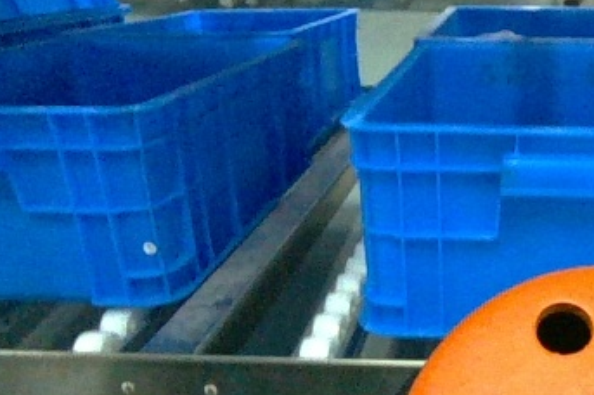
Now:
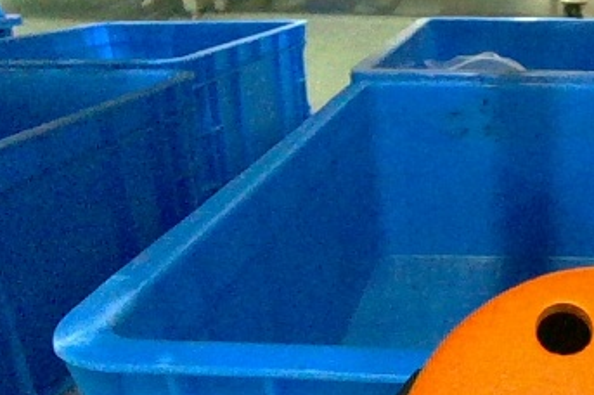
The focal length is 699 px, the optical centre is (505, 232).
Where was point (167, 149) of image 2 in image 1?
[289, 92]
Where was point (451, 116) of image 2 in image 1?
[484, 69]
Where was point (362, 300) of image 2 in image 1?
hidden
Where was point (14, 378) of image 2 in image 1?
[232, 213]
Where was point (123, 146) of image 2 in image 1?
[272, 84]
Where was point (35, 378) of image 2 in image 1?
[239, 217]
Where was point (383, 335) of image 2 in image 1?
hidden
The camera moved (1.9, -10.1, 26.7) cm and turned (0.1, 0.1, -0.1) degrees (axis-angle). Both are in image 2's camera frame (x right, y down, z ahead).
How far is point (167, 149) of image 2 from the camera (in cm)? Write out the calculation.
Match in image 1: (289, 92)
Lens distortion: small
Corrected for the turn = (289, 92) rotated by (-0.1, -0.1, 0.1) degrees = (288, 93)
Shift in x = 288 - 167 = 121 px
Pixels from centre = 288 - 505 = -217 px
Depth = (focal length * move right - pixels from centre * move ahead) / shift = (699 * 1.9 - (-217) * 26.7) / 121 = (1328.1 - (-5793.9)) / 121 = 7122 / 121 = 58.9 cm
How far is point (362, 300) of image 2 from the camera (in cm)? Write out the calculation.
Match in image 1: hidden, so can't triangulate
Estimated depth ~ 55.0 cm
